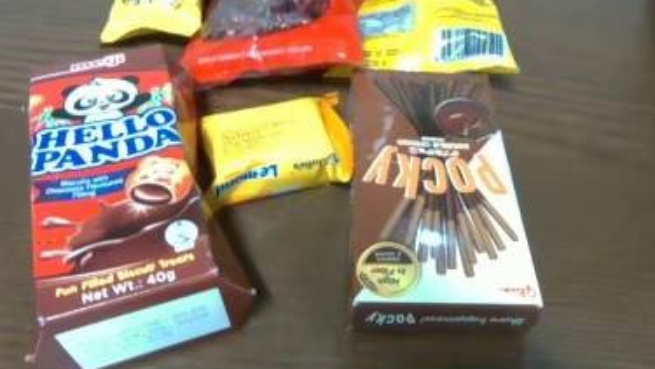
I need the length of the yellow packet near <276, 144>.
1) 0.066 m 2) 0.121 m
1
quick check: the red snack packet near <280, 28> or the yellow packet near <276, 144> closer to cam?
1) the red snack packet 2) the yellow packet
2
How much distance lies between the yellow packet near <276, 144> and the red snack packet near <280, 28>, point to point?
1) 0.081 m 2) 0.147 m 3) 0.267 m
1
